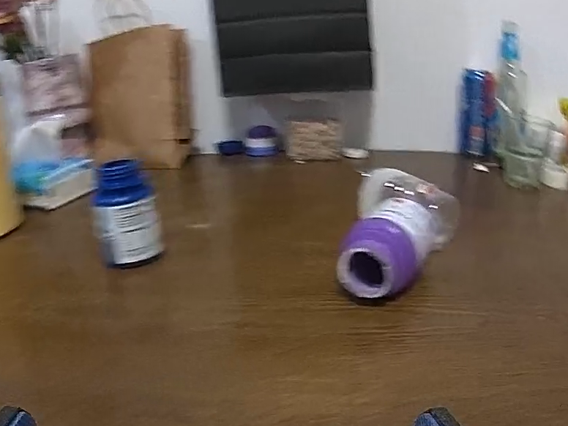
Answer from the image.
Longest side of the blue bottle near x=128, y=231 — how long?
A. 24mm
B. 50mm
C. 12mm
D. 103mm
D.

With the gripper opened to 34mm, will the blue bottle near x=128, y=231 fit between the fingers?
A. No
B. Yes
A.

the depth at the blue bottle near x=128, y=231?
A. 991mm
B. 422mm
C. 647mm
D. 276mm
B.

